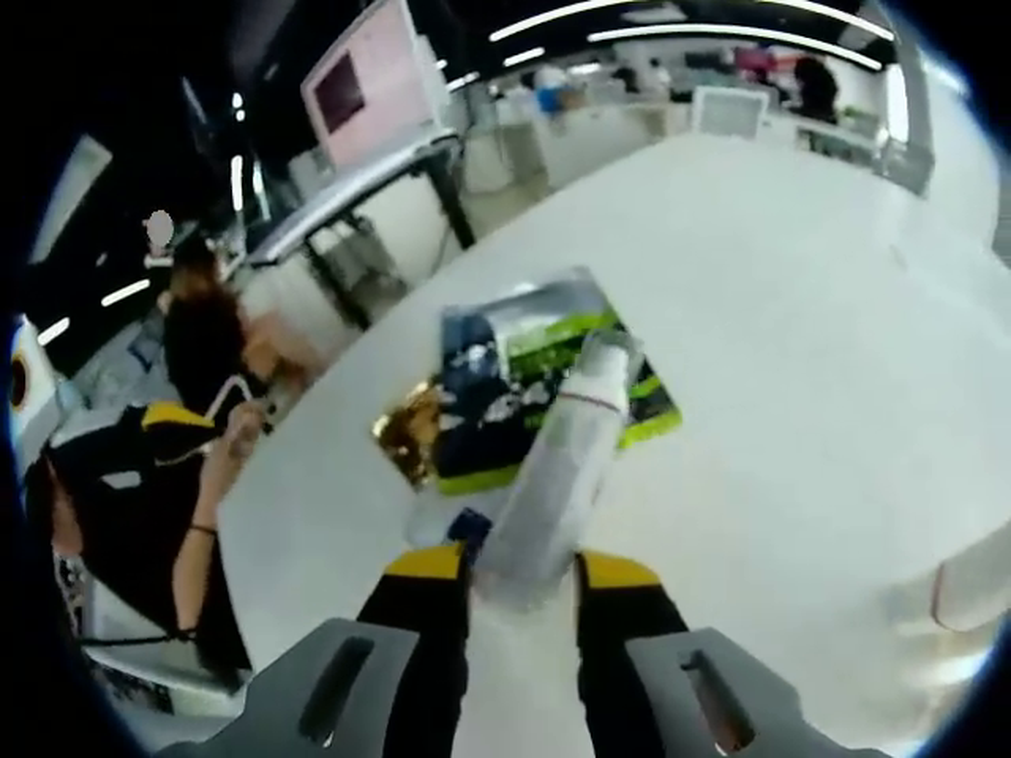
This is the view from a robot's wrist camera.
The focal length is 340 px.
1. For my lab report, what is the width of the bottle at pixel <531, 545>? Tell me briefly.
2.8 centimetres wide.
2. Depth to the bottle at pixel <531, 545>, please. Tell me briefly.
Approximately 10.3 centimetres.
